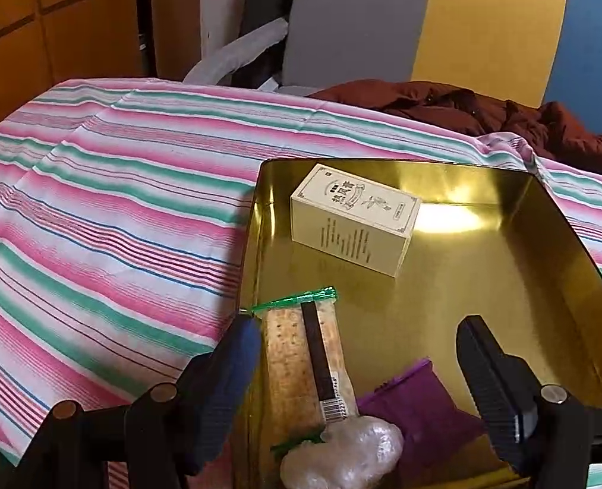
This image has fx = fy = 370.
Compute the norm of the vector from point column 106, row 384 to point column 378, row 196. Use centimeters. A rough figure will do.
About 26 cm
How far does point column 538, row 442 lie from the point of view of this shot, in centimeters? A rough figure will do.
About 6 cm
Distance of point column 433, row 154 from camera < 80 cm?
Yes
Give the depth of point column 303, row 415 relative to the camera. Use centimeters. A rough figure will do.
About 19 cm
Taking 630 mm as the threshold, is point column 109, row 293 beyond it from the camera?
No
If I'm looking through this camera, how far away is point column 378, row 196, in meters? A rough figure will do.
About 0.29 m
